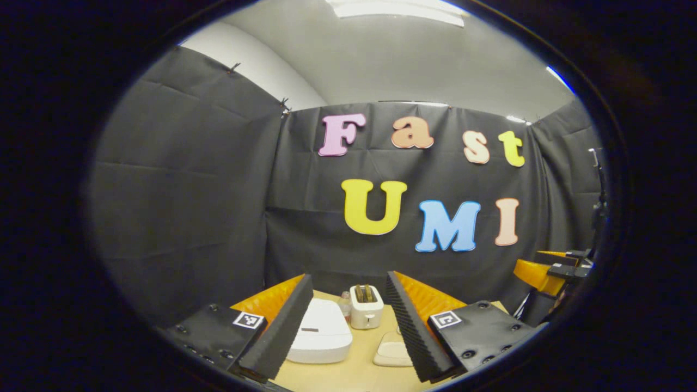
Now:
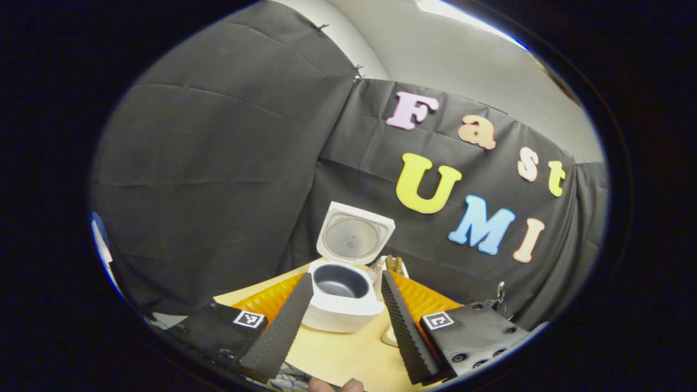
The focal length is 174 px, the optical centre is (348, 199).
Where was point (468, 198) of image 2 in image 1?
[422, 205]
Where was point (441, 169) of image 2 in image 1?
[383, 185]
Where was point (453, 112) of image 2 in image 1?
[382, 121]
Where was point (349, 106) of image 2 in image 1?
[281, 147]
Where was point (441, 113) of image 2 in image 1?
[370, 127]
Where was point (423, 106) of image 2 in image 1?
[351, 126]
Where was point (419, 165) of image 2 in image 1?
[360, 189]
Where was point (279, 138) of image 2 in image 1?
[219, 197]
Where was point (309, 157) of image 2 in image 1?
[255, 210]
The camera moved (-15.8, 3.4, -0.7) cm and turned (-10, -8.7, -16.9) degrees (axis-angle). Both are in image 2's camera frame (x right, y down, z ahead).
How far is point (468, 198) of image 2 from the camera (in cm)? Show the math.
Match in image 1: (422, 205)
Lens distortion: too large to triangulate
Depth ≈ 80.3 cm
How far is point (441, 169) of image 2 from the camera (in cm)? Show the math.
Match in image 1: (383, 185)
Lens distortion: too large to triangulate
Depth ≈ 86.6 cm
